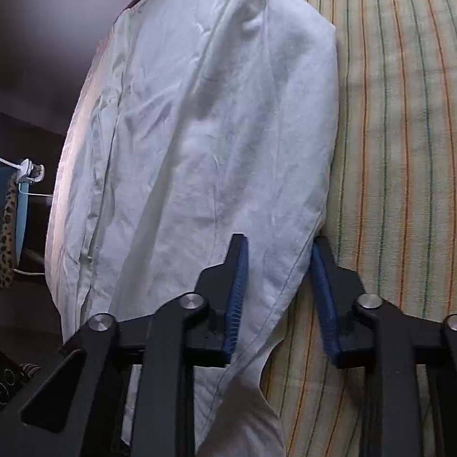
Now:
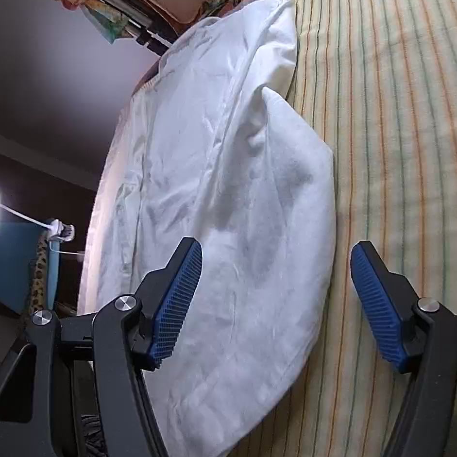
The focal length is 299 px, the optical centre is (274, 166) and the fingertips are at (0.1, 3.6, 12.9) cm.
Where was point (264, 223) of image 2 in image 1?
[254, 99]
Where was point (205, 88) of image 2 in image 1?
out of view
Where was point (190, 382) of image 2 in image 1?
[163, 299]
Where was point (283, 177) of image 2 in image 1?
[280, 50]
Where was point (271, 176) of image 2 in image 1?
[266, 51]
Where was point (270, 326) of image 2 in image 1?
[267, 212]
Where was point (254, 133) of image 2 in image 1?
[250, 18]
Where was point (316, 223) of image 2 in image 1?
[318, 93]
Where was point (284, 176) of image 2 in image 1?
[280, 50]
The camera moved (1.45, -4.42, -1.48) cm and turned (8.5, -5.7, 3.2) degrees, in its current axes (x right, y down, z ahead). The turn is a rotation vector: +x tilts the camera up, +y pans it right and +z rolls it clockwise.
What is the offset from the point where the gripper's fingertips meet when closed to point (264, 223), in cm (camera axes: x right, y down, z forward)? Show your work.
In image 1: (254, 99)
Lens distortion: small
Corrected for the turn = (254, 99) rotated by (-8.5, 5.7, -3.2) degrees = (282, 145)
Parallax in y = 145 − 223 = -78 px
Pixels from centre = 145 − 166 = -21 px
Depth = (focal length × move down − pixels from centre × move ahead) / parallax = (299 × (-4.42) − (-21) × (-1.48)) / (-78) = (-1321.58 − 31.08) / (-78) = -1352.66 / (-78) = 17.3 cm
Right of the camera = (x − centre x) × depth / focal length = (264 − 274) × 17.3 / 299 = -0.6 cm
Down from the camera = (y − centre y) × depth / focal length = (223 − 166) × 17.3 / 299 = 3.3 cm
From the fingertips = (right, down, depth) − fingertips = (-0.6, 3.3, 17.3) − (0.1, 3.6, 12.9) = (-0.7, -0.3, 4.4) cm
Between the fingers? no
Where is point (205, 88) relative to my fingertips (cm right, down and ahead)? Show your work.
In image 1: out of view, so can't triangulate
Estimated depth ≈ 31.4 cm
Right of the camera ≈ -7.5 cm
Down from the camera ≈ -8.6 cm
From the fingertips = (right, down, depth) − fingertips = (-7.5, -8.6, 31.4) − (0.1, 3.6, 12.9) = (-7.6, -12.2, 18.5) cm
Between the fingers? no
